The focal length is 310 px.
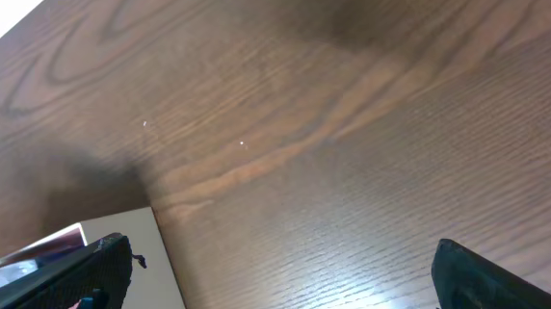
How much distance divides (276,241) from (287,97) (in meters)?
0.14

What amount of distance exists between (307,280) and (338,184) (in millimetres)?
97

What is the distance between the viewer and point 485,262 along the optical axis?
7.5cm

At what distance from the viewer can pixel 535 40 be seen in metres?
0.24

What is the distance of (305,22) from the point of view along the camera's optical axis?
30.4cm

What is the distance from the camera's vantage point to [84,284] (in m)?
0.08

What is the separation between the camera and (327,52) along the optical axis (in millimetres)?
297

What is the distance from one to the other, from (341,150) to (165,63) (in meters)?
0.22

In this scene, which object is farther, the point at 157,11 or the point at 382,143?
the point at 157,11

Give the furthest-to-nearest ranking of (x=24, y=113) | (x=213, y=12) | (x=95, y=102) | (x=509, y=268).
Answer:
(x=24, y=113), (x=95, y=102), (x=213, y=12), (x=509, y=268)

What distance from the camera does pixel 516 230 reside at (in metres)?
0.25

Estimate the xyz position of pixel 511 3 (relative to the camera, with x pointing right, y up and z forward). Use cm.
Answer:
(19.4, 12.4, 24.9)

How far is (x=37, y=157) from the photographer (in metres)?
0.42

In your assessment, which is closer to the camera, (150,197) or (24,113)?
(150,197)

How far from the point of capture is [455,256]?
83 millimetres

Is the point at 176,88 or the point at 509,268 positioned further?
the point at 176,88

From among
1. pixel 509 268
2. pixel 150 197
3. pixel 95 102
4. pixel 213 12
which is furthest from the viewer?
pixel 95 102

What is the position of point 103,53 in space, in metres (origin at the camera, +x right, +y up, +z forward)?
(-0.213, 0.126, 0.385)

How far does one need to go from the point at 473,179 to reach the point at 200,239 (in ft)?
0.88

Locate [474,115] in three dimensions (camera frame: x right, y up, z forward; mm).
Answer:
(166, 32, 257)

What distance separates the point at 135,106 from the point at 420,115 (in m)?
0.31

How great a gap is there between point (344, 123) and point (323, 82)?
0.148 ft

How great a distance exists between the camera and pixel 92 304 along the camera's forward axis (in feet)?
0.27
